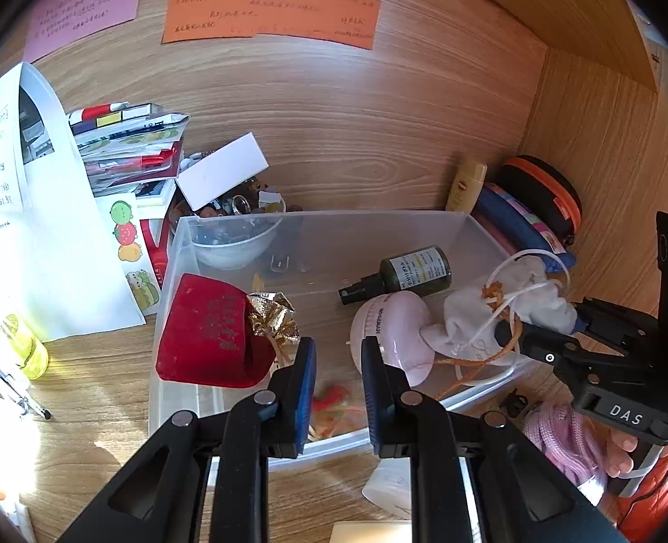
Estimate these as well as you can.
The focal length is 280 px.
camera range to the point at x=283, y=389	3 inches.
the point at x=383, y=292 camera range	9 inches.
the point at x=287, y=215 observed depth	8 inches.
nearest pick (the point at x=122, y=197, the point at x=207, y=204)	The point at x=122, y=197.
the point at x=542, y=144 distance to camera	13 inches.
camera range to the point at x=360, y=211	8 inches.
